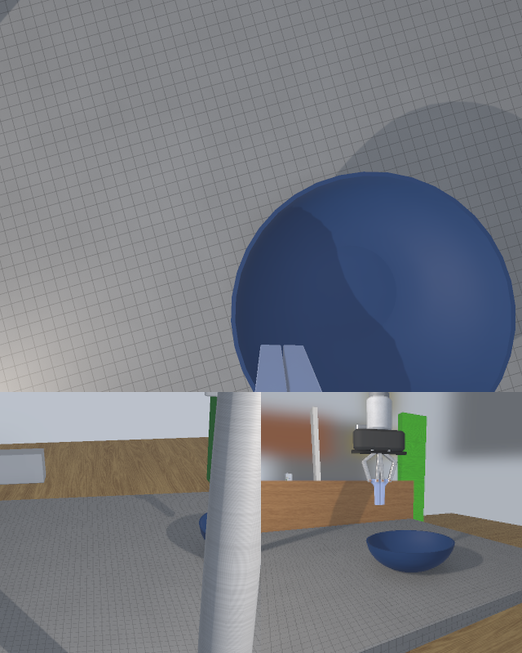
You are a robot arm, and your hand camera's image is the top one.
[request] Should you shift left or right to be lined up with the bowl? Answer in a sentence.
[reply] To reach the bowl, the hand has to go right.
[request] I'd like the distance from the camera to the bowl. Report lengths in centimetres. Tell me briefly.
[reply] The depth at the bowl is 27.7 centimeters.
